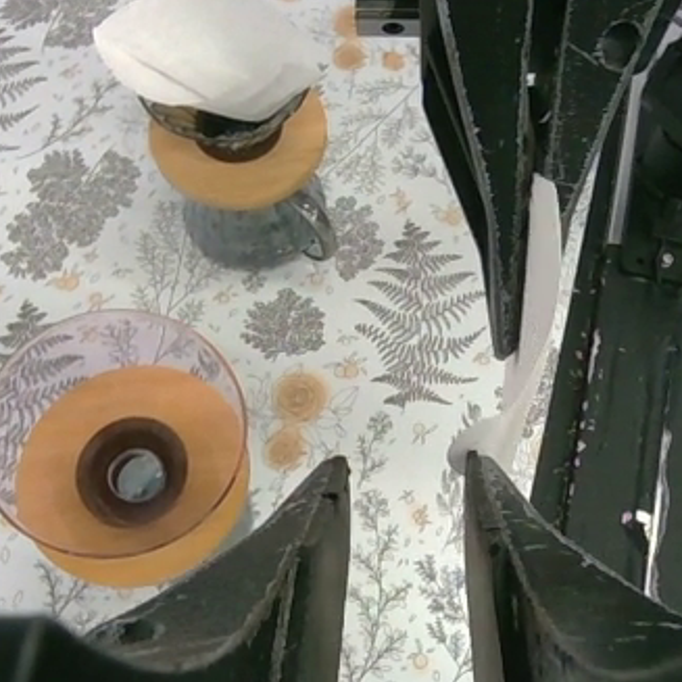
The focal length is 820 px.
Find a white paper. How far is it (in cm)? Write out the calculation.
Position in the image: (220, 51)
Edges: (99, 27), (322, 72)
Size in pixels = sqrt((322 - 99)^2 + (72 - 27)^2) = 227 px
Actual size ≈ 13.3 cm
Depth = focal length * actual size / size in pixels = 820 * 13.3 / 227 = 48.0 cm
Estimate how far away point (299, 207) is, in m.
0.564
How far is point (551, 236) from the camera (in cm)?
18.4
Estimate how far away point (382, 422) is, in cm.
59.6
